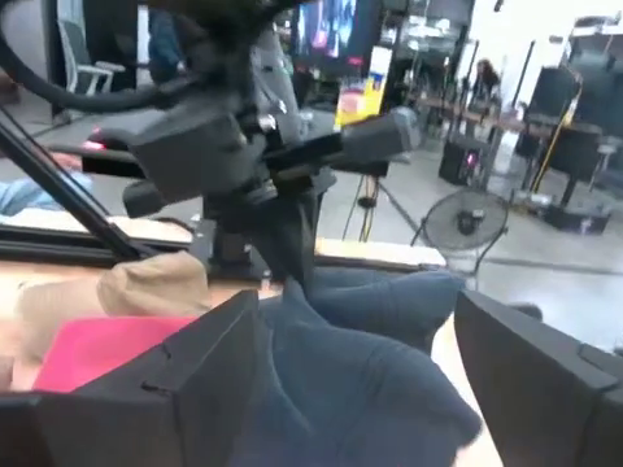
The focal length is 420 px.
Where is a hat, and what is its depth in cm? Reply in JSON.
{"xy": [156, 286], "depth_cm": 49.5}
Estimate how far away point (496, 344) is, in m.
0.085
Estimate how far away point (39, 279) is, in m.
0.540
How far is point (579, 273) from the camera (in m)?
3.091
